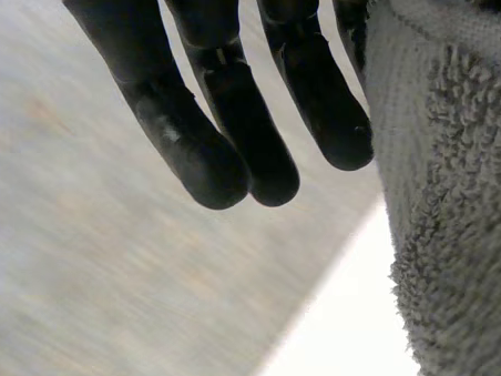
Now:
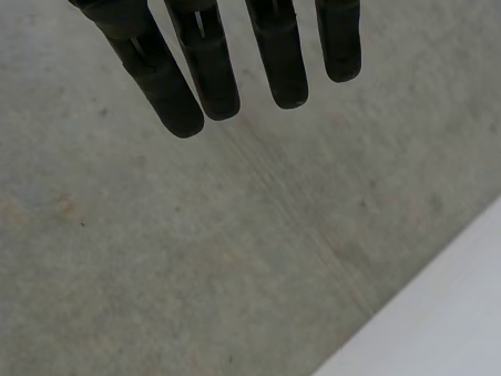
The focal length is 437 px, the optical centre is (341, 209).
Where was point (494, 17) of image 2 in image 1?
out of view
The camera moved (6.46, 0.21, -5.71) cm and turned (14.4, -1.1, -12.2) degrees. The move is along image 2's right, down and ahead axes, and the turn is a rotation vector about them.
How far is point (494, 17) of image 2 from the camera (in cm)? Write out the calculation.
In image 1: out of view, so can't triangulate
Depth: about 68.1 cm
